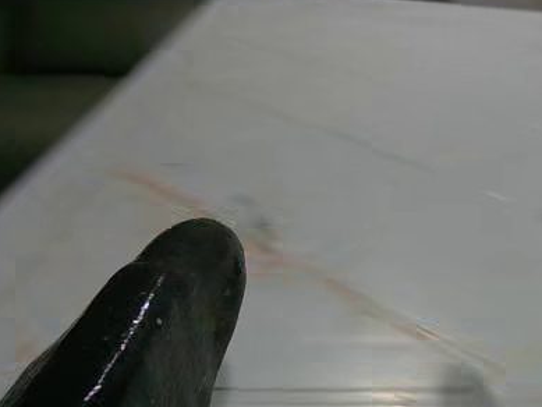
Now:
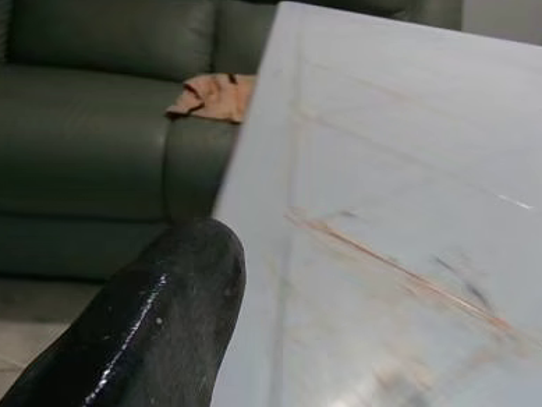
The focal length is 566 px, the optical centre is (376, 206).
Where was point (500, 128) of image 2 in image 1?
[403, 84]
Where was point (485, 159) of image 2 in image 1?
[365, 112]
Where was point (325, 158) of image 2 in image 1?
[185, 118]
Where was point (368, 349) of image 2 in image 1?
hidden
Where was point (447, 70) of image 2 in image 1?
[378, 35]
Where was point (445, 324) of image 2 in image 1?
hidden
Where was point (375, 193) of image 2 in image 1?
[219, 146]
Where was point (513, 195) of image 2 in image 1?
[375, 142]
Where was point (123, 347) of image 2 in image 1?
on the gripper
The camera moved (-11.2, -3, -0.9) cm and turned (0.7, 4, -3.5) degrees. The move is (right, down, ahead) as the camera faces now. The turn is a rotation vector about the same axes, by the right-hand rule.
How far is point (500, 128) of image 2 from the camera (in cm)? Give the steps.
In image 1: (403, 84)
Lens distortion: small
With the camera's turn undone = (403, 84) rotated by (-0.7, -4, 3.5) degrees = (371, 92)
Shift in x = 371 - 500 = -129 px
Pixels from centre = 371 - 376 = -5 px
Depth = (focal length × move right - pixels from centre × move ahead) / shift = (566 × (-11.2) - (-5) × (-0.9)) / (-129) = (-6339.2 - 4.5) / (-129) = -6343.7 / (-129) = 49.2 cm
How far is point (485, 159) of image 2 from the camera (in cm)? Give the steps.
In image 1: (365, 112)
Lens distortion: small
With the camera's turn undone = (365, 112) rotated by (-0.7, -4, 3.5) degrees = (331, 117)
Shift in x = 331 - 485 = -154 px
Pixels from centre = 331 - 376 = -45 px
Depth = (focal length × move right - pixels from centre × move ahead) / shift = (566 × (-11.2) - (-45) × (-0.9)) / (-154) = (-6339.2 - 40.5) / (-154) = -6379.7 / (-154) = 41.4 cm
